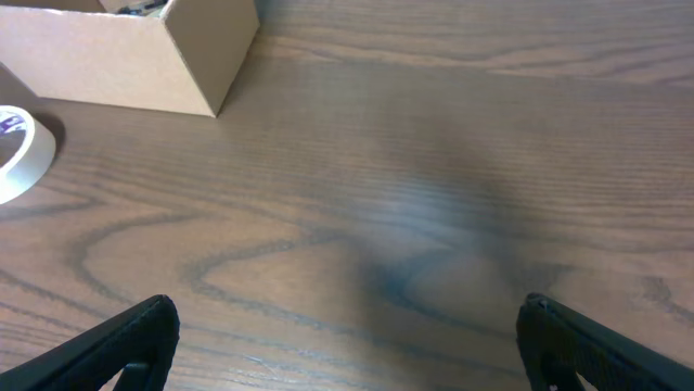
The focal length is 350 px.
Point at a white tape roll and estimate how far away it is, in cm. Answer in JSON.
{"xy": [25, 163], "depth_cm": 28.5}
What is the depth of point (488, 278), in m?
0.238
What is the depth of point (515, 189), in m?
0.269
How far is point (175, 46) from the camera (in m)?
0.251
